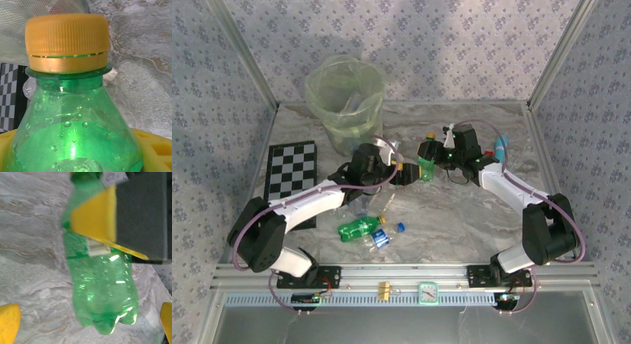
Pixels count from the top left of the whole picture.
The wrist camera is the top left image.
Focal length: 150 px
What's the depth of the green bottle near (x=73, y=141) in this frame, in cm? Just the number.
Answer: 5.9
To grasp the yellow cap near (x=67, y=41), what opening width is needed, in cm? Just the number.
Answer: 2.3
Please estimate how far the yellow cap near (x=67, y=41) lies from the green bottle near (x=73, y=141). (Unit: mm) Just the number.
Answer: 39
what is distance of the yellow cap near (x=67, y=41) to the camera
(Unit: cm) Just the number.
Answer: 5.7
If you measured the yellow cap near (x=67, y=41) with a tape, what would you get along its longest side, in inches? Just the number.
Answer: 1.5
